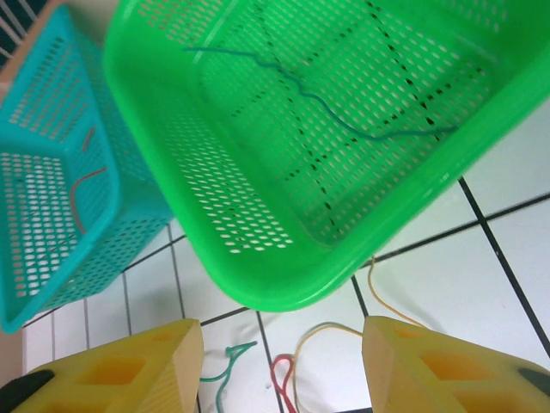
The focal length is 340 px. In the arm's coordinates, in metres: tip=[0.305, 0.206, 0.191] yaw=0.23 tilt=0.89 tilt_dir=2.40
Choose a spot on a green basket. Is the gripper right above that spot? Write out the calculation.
Green basket: at (258, 292)
Spot straight below the gripper: (431, 305)
Error right in the picture: about -0.073 m
Error up in the picture: about 0.012 m
Picture right, in the arm's axes = (cos(yaw), sin(yaw)) = (cos(0.23), sin(0.23)) = (0.974, 0.228)
Picture up, in the arm's axes = (-sin(yaw), cos(yaw)) = (-0.228, 0.974)
Move = error right * picture right + error up * picture up = -0.073 * (0.974, 0.228) + 0.012 * (-0.228, 0.974) = (-0.074, -0.005) m
New position = tip + move = (0.305, 0.206) + (-0.074, -0.005) = (0.231, 0.201) m
Length of the move = sqrt((-0.074)^2 + (-0.005)^2) = 0.074 m
Lined up (within 0.02 m)? 0.074 >= 0.02, so no
